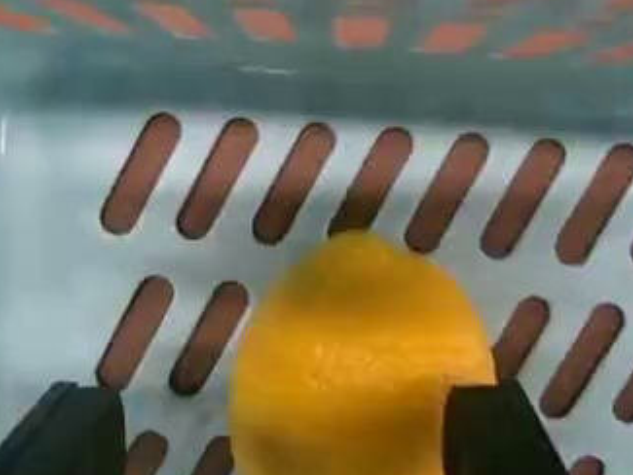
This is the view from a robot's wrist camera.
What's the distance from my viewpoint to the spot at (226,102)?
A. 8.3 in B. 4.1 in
A.
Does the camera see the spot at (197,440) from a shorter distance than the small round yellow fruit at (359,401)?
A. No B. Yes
A.
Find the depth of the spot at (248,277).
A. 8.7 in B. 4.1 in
A.
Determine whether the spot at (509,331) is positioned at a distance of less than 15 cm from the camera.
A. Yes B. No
B.
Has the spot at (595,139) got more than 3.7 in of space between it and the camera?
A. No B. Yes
B.
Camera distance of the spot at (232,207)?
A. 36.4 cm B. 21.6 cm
B.
